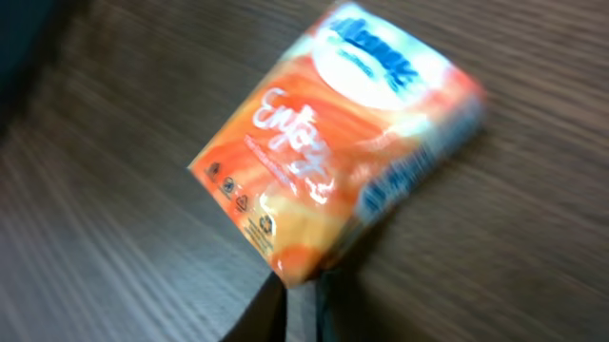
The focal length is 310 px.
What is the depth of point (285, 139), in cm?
8.3
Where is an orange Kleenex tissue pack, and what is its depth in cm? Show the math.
Pixel: (363, 108)
Edges: (237, 225), (427, 46)
Size in pixels = sqrt((427 - 237)^2 + (225 - 46)^2) = 261 px
Real size ≈ 7.0 cm
Distance from the camera = focal length * real size / size in pixels = 310 * 7.0 / 261 = 8.3 cm
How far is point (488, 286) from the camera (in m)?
0.090
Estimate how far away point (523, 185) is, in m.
0.091
